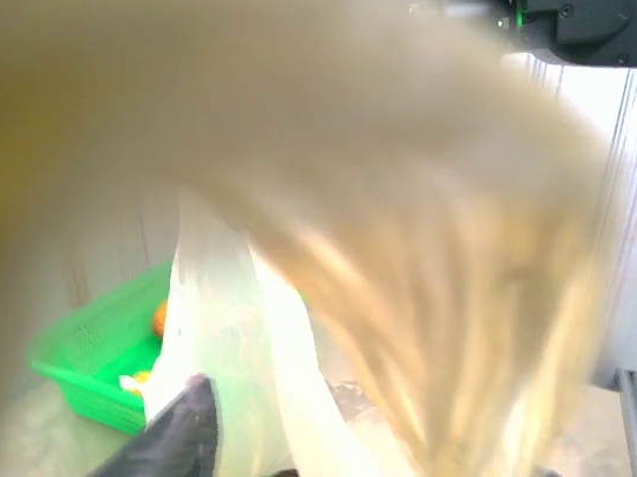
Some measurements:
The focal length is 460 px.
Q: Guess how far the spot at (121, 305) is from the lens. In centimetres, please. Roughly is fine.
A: Approximately 66 centimetres.
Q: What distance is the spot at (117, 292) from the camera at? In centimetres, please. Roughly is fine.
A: Approximately 66 centimetres.
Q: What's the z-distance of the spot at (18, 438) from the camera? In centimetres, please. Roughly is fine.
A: Approximately 52 centimetres.
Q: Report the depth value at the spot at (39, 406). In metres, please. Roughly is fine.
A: Approximately 0.57 metres.
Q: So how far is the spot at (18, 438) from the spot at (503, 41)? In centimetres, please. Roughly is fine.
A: Approximately 63 centimetres.
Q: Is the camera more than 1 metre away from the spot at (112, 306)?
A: No.
